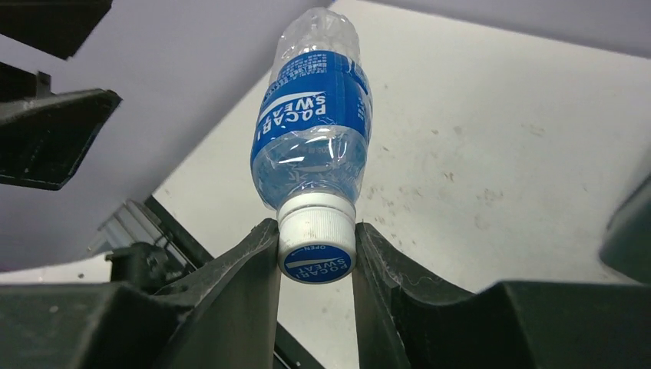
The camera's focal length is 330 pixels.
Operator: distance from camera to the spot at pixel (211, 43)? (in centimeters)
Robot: 73 cm
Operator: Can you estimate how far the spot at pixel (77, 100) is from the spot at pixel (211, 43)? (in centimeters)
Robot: 60 cm
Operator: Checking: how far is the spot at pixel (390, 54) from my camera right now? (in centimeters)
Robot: 73 cm
